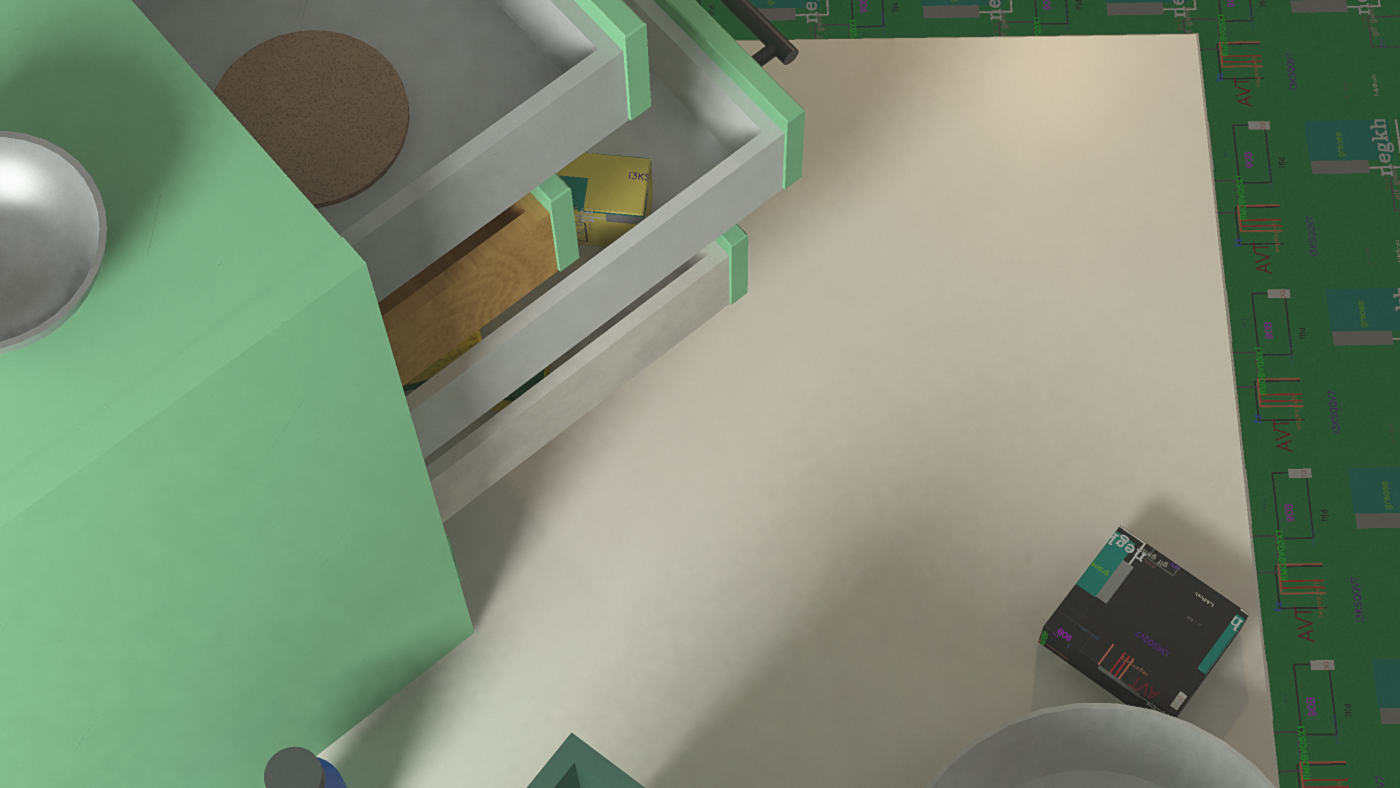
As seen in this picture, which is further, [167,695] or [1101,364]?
[1101,364]

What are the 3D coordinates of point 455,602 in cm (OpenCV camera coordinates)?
(-13.7, 11.6, 139.1)

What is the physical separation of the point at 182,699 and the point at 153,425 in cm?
26.9

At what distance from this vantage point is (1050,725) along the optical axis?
138.6cm

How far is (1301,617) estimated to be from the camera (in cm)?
231.1

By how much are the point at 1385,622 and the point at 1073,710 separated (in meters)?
1.021

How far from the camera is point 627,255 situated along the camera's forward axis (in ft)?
4.157

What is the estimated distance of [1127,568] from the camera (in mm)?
1430

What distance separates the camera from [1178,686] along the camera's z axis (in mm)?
1401

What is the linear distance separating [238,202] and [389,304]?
0.614 feet

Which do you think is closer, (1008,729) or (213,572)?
(213,572)

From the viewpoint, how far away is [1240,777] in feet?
4.503

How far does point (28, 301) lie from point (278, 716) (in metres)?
0.388

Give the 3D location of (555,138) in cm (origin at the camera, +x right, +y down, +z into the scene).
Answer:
(-6.5, -11.4, 111.6)

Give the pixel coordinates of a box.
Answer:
(1142,626)

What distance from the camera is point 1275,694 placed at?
2281mm

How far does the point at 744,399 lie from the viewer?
150.9 centimetres

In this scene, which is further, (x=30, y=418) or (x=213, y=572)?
(x=213, y=572)
